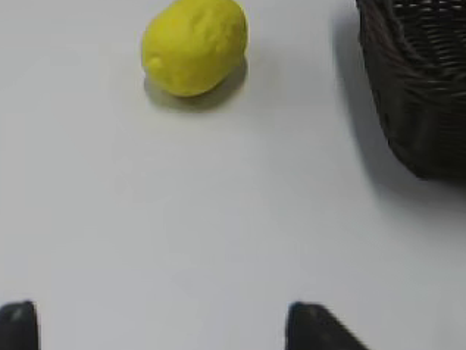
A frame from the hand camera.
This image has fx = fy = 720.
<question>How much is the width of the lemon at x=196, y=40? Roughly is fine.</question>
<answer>3 inches</answer>
